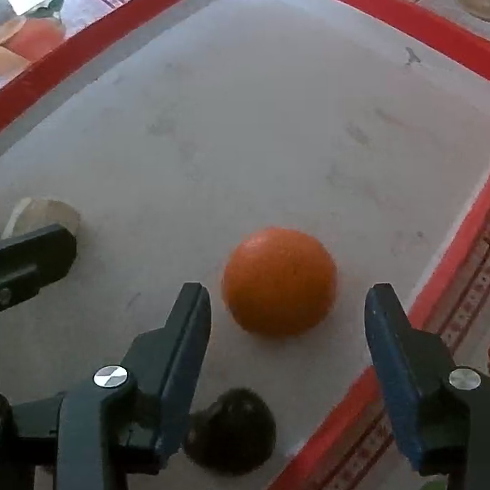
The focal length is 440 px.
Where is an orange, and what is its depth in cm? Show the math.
Location: (279, 278)
Endpoints: (222, 282), (336, 282)
Apparent size = 336 - 222 = 114 px
Real size: about 3.5 cm
Depth = focal length * real size / apparent size = 440 * 3.5 / 114 = 13.5 cm
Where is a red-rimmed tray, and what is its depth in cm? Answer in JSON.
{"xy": [259, 88], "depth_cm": 21.1}
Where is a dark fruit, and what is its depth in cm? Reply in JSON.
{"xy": [232, 437], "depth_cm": 10.7}
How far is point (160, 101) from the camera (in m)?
0.207
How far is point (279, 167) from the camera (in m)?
0.183
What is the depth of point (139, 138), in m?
0.193
